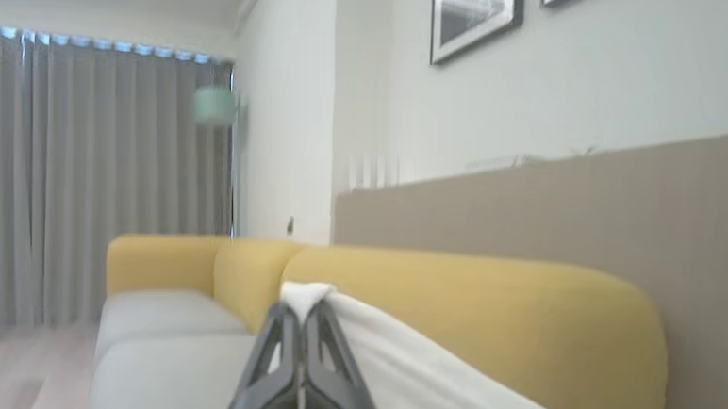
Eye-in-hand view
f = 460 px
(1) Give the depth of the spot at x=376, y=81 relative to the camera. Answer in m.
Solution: 2.119 meters.
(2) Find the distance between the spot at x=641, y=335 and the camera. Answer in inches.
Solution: 28.4 inches.
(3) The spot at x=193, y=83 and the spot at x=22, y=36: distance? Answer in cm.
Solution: 122.1 centimeters.
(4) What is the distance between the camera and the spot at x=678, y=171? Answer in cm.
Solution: 83.0 centimeters.
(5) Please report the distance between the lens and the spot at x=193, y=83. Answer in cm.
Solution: 364.9 centimeters.
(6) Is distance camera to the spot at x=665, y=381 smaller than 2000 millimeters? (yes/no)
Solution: Yes.
